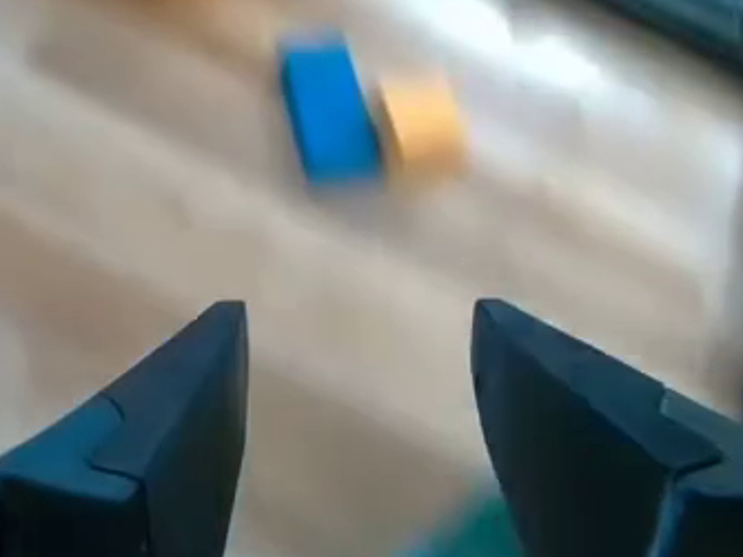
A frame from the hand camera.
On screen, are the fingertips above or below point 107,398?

In the photo, the fingertips are above point 107,398.

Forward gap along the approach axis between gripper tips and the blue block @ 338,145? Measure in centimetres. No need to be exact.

Looks like 19 centimetres.

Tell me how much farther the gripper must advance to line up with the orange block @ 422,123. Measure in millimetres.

Looks like 183 millimetres.

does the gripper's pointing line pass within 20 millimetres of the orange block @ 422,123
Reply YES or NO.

NO

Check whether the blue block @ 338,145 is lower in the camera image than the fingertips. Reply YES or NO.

NO.

